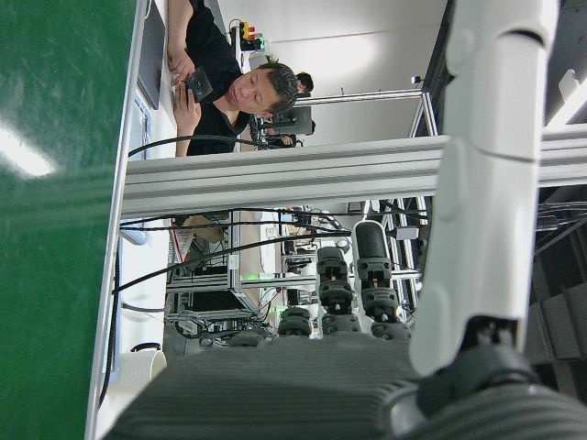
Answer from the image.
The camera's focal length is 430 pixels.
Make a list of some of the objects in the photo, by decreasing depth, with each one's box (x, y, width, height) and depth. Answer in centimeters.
white cylindrical roll: [107, 350, 60, 45]; 77.4 cm
aluminum profile beam: [122, 125, 465, 93]; 43.9 cm

